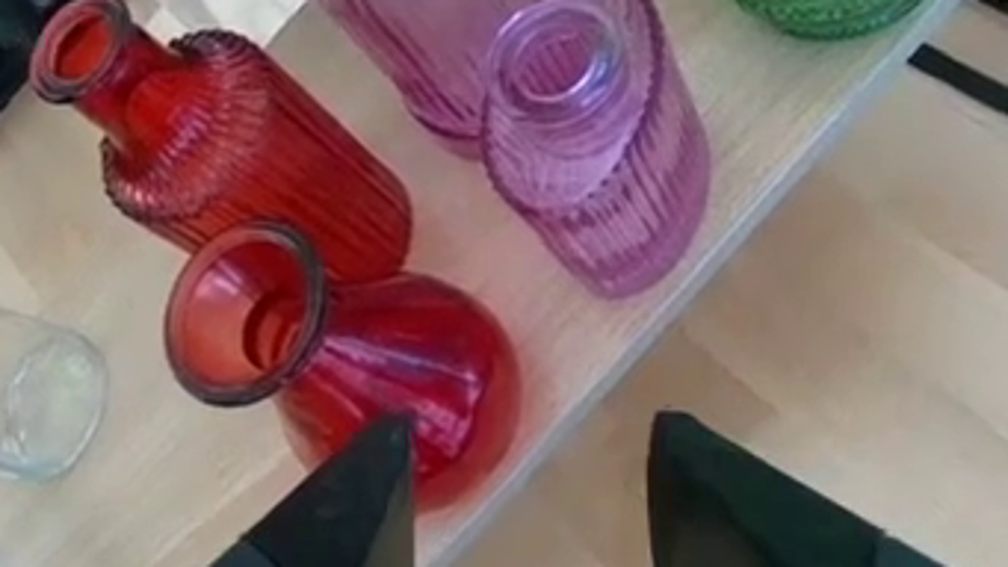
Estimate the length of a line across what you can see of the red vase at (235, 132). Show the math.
Real span ≈ 5.6 cm
Edge pixels: (147, 226), (289, 76)
Span in the image = sqrt((289 - 147)^2 + (226 - 76)^2) = 207 px
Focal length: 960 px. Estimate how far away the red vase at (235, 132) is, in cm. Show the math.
Distance = focal length * real span / span in the image = 960 * 5.6 / 207 = 26.0 cm
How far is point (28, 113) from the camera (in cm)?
66.2
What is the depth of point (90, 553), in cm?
33.9
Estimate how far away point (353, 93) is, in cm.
35.6
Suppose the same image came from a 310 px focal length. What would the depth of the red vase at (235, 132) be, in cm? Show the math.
Distance = focal length * real span / span in the image = 310 * 5.6 / 207 = 8.4 cm
